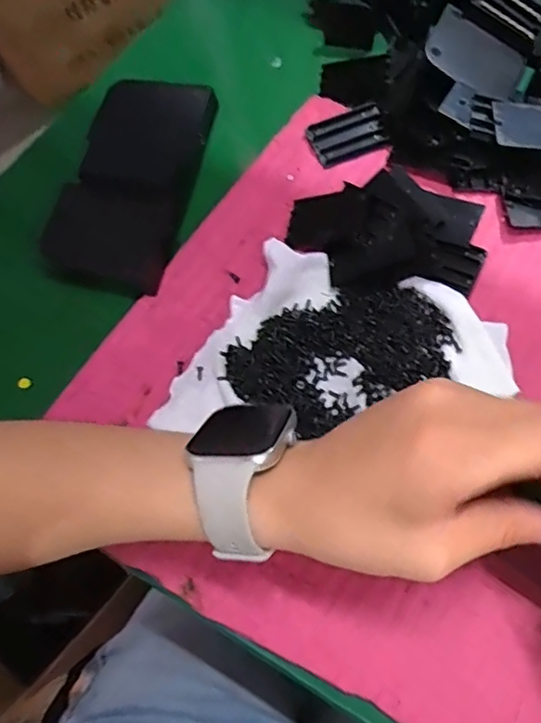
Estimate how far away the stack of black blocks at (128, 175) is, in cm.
38.6
